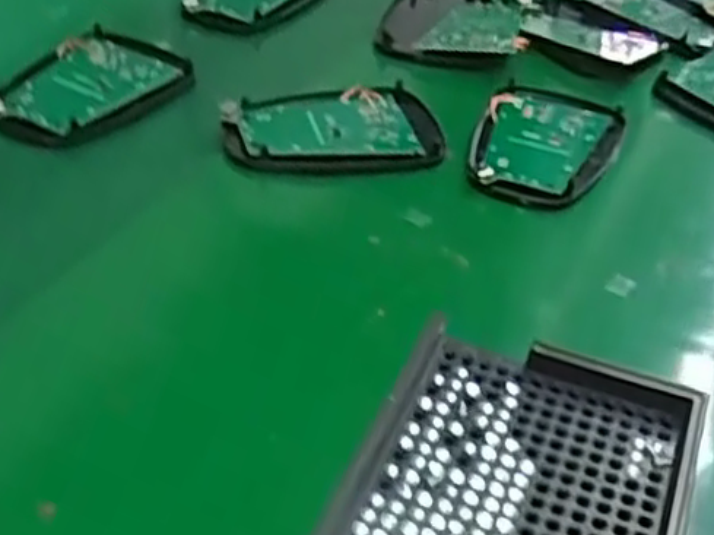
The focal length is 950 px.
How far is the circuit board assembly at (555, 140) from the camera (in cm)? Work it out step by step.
Edge pixels: (474, 130), (611, 165)
True size ≈ 6.5 cm
Size in the image = √((611 - 474)² + (165 - 130)²) = 141 px
Distance from the camera = focal length · true size / size in the image = 950 · 6.5 / 141 = 43.8 cm
